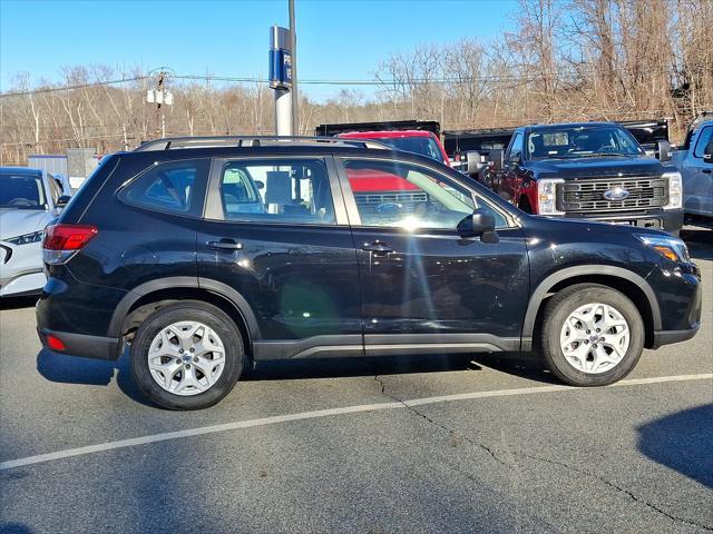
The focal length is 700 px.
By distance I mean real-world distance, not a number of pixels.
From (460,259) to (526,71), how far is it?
3726 cm

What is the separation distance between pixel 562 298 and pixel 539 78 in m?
36.0

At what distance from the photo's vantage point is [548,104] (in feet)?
120

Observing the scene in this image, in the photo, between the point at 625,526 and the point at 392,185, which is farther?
the point at 392,185

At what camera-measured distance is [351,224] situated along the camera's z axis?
494 centimetres

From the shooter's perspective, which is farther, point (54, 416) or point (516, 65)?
point (516, 65)

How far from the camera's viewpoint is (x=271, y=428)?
4488mm

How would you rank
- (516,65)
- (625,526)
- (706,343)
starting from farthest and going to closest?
(516,65)
(706,343)
(625,526)

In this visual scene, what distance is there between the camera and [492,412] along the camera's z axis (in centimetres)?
470

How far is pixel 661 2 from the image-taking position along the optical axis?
110 ft

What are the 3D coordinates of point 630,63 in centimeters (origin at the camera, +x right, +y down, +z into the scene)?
(1361, -1012, 3459)

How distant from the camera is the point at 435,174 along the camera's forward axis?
16.8ft

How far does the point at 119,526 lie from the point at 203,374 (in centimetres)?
166

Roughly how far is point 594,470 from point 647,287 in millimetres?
1823

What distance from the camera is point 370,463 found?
3936 millimetres

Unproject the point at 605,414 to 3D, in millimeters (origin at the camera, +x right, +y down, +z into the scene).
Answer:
(1645, 975, 4594)

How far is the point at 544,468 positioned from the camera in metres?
3.81

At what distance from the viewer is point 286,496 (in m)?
3.57

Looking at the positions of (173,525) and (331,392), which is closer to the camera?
(173,525)

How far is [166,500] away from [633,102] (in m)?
34.9

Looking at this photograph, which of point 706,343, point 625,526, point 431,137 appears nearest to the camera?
point 625,526

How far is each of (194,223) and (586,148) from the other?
7176mm

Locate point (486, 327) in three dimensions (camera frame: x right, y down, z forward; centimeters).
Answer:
(94, 44, 503)
